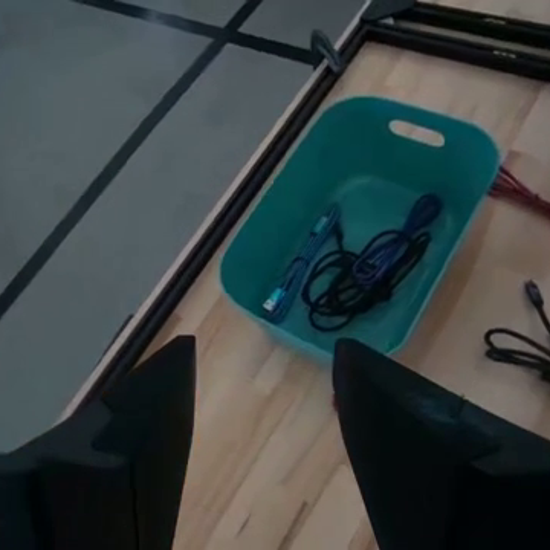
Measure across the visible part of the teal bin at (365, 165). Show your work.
Real span ≈ 21.2 cm
Opposite edges: (275, 177), (445, 269)
Span in pixels = sqrt((445 - 275)^2 + (269 - 177)^2) = 193 px
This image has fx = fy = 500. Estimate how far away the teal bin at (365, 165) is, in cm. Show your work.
Distance from the camera = focal length * real span / span in pixels = 500 * 21.2 / 193 = 54.9 cm
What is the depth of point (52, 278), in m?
1.731
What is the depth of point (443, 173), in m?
0.543
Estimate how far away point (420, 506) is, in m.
0.070
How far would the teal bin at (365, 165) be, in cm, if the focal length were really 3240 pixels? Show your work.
Distance from the camera = focal length * real span / span in pixels = 3240 * 21.2 / 193 = 355.9 cm
